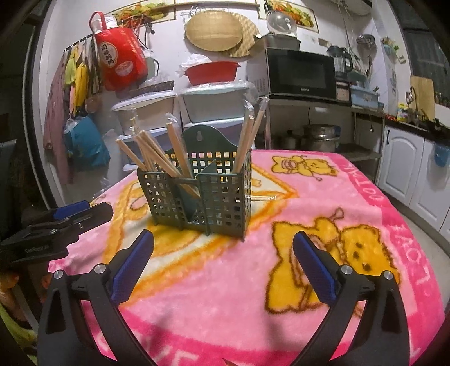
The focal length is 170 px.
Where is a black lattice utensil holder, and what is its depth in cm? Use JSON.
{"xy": [222, 210], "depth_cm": 24.4}
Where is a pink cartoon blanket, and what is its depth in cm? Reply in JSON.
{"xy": [208, 299], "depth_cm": 16.7}
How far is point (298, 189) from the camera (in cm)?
37.4
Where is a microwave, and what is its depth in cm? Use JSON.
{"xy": [280, 73], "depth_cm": 68.8}
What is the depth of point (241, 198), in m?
0.23
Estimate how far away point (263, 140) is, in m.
1.07
